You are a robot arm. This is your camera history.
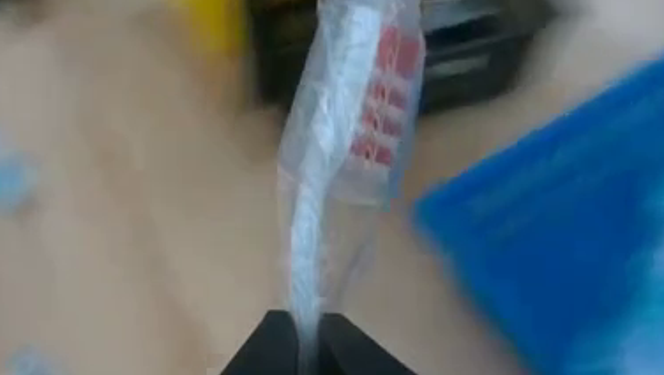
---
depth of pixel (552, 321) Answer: The distance from the camera to pixel (552, 321) is 0.247 m.
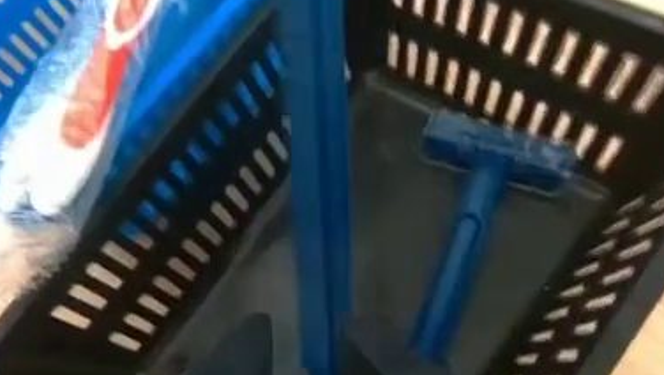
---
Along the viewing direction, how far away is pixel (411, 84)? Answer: The depth of pixel (411, 84) is 0.192 m.
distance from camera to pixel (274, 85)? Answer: The camera is separated from pixel (274, 85) by 0.168 m.
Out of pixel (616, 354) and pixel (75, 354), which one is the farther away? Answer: In terms of distance to the camera, between pixel (616, 354) and pixel (75, 354) the larger belongs to pixel (75, 354).
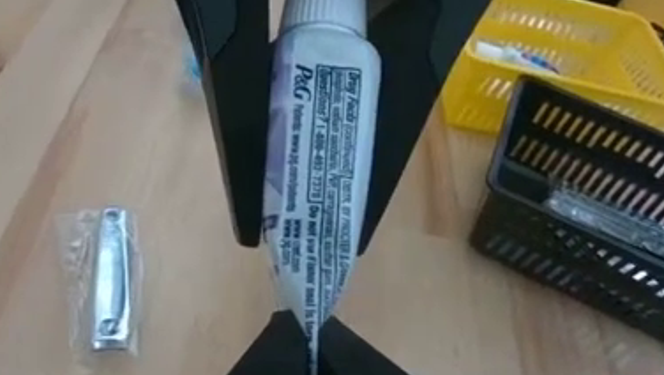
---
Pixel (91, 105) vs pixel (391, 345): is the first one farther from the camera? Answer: Yes
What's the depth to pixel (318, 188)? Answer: Pixel (318, 188) sits 0.103 m from the camera.
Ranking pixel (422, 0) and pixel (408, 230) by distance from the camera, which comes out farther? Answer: Of the pair pixel (422, 0) and pixel (408, 230), the one farther out is pixel (408, 230).
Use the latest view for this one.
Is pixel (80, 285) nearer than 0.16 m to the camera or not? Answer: No
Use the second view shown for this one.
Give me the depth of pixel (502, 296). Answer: The distance from the camera to pixel (502, 296) is 0.167 m.
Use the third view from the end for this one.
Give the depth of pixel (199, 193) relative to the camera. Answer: The z-distance from the camera to pixel (199, 193) is 0.323 m.
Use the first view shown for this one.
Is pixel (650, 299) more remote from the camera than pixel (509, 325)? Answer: Yes
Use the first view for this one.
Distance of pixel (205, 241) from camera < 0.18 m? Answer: No
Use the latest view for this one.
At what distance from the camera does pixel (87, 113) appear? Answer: Pixel (87, 113) lies at roughly 0.312 m from the camera.
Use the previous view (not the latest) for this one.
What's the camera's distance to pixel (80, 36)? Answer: The camera is separated from pixel (80, 36) by 0.156 m.
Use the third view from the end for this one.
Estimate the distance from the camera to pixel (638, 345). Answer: The camera's distance to pixel (638, 345) comes out to 0.234 m.
